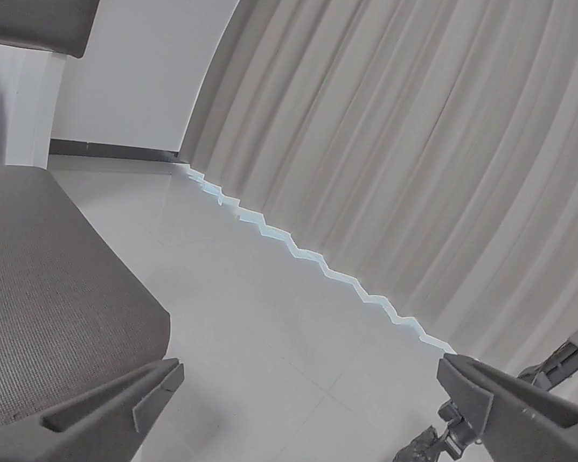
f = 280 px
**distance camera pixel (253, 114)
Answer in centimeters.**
160.4 cm

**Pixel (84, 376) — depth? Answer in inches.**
5.5 in

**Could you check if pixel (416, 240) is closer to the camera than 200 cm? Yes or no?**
Yes

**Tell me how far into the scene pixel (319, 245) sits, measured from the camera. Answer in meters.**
1.534 m

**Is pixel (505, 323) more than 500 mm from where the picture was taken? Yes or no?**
Yes

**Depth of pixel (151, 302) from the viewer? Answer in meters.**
0.224 m

